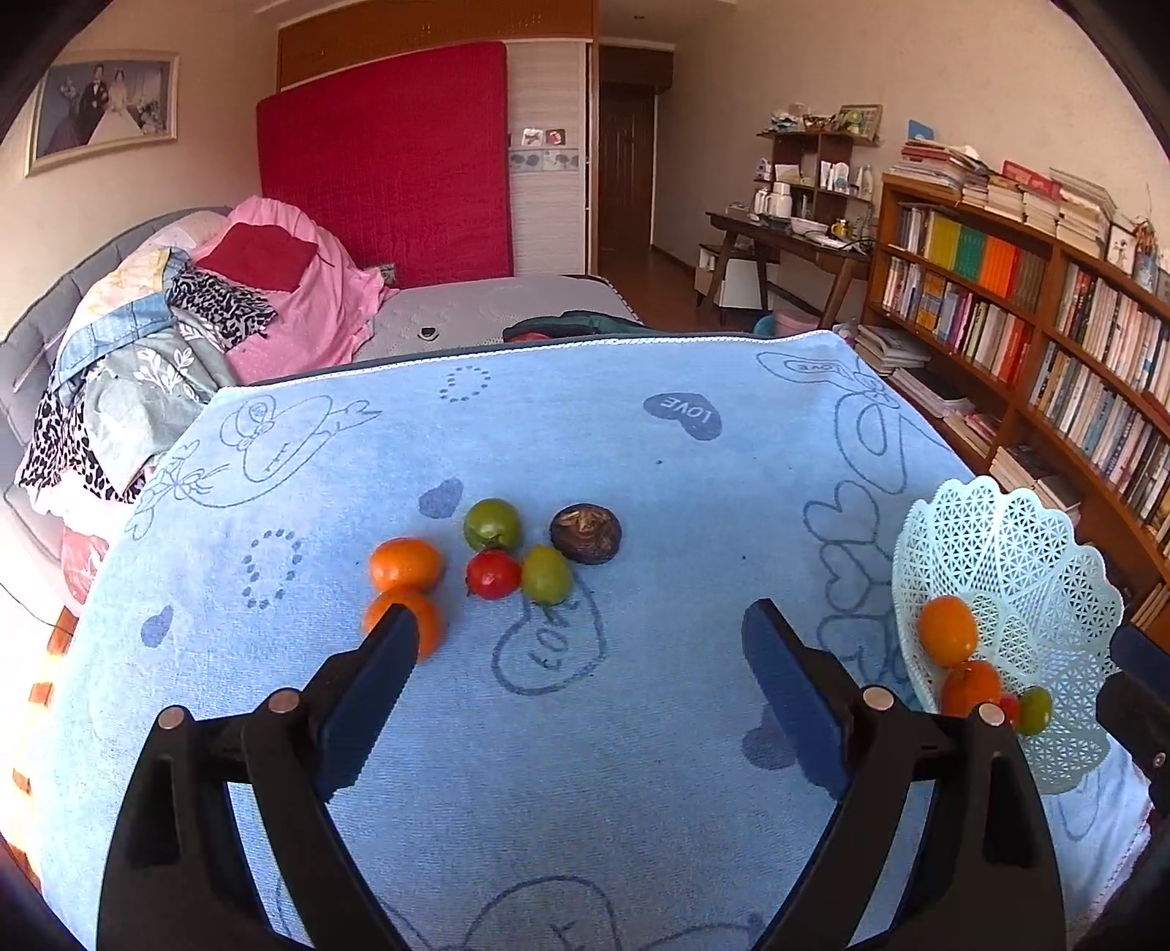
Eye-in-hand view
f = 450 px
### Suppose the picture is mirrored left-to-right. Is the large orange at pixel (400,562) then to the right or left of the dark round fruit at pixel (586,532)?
Right.

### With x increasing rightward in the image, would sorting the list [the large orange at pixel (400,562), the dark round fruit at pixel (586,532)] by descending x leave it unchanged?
No.

